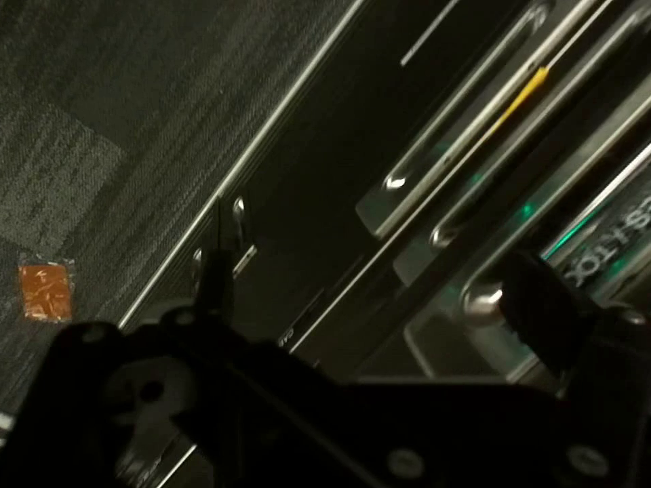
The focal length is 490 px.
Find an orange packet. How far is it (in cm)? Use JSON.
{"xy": [45, 292], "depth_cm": 109.4}
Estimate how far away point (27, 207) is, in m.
1.01
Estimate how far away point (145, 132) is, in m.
0.98
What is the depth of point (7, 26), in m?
0.88
